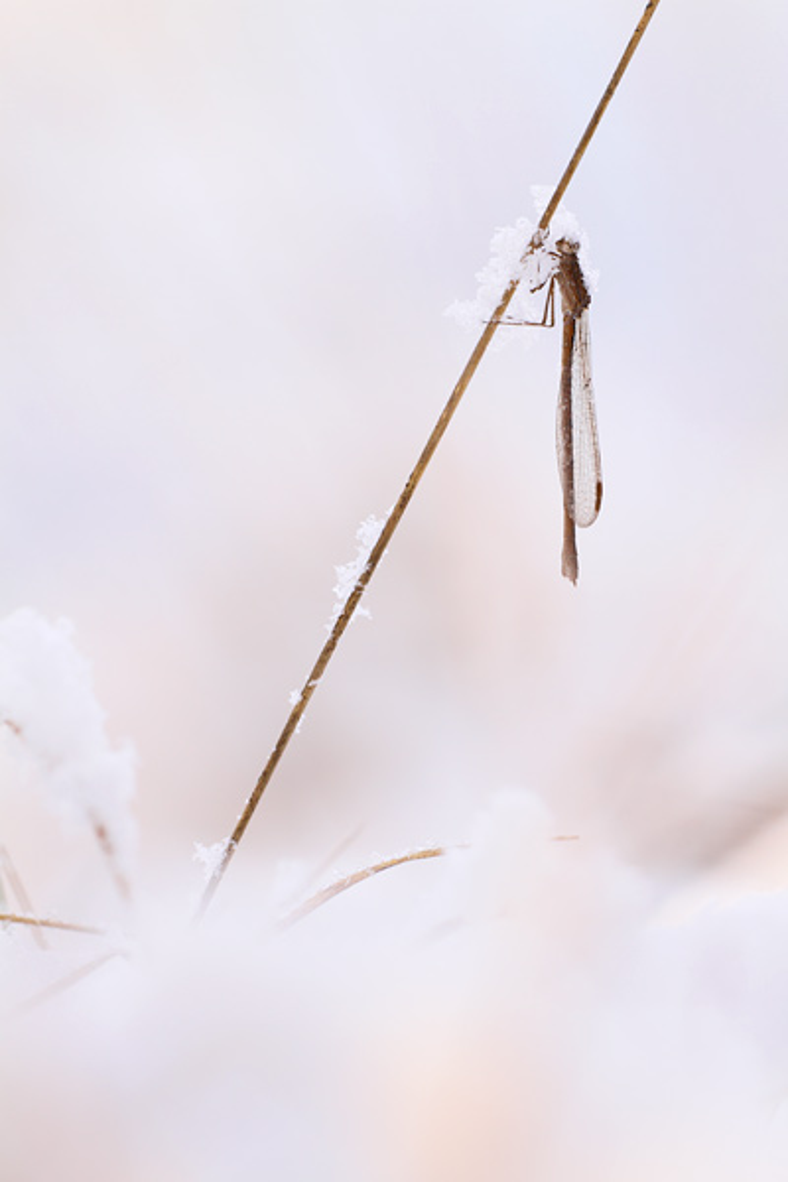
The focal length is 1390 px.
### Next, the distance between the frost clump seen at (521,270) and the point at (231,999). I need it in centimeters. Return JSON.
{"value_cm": 8.4}

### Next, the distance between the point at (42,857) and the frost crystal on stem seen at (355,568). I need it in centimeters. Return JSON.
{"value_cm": 11.3}

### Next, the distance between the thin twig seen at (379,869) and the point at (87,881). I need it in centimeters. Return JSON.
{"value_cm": 10.3}

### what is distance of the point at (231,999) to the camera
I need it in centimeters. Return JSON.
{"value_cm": 11.4}

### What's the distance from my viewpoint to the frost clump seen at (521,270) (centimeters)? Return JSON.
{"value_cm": 15.4}

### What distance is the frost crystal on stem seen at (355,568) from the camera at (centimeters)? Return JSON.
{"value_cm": 14.2}

